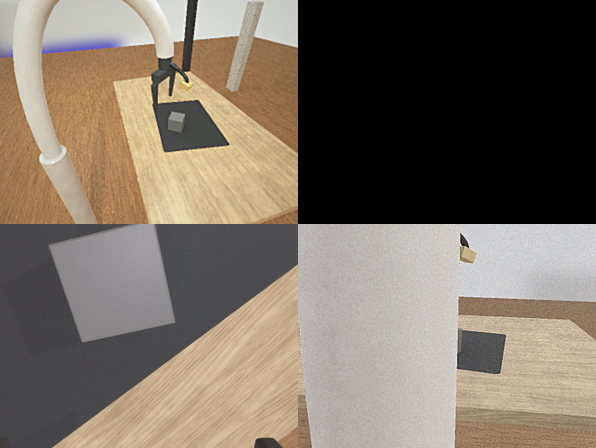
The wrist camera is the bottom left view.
Hey, which is nearer the camera, point [7, 239] or point [105, 296]?
1) point [105, 296]
2) point [7, 239]
Answer:
1
Hey, which is nearer the camera, point [222, 380] or the block @ [115, 280]?
1) point [222, 380]
2) the block @ [115, 280]
Answer:
2
Hey, which is nearer the camera, point [214, 432] or point [270, 281]?
1) point [214, 432]
2) point [270, 281]
Answer:
2
Hey, which is nearer the camera, point [273, 398] or point [195, 235]?
1) point [273, 398]
2) point [195, 235]
Answer:
2
Q: distance between point [7, 239] and the block @ [115, 280]?
1) 47.9 cm
2) 10.5 cm
3) 22.4 cm
4) 102.6 cm
Answer:
2
Point [222, 380] and point [105, 296]: distance?
1) 9.6 cm
2) 13.7 cm
3) 27.9 cm
4) 19.5 cm
Answer:
2
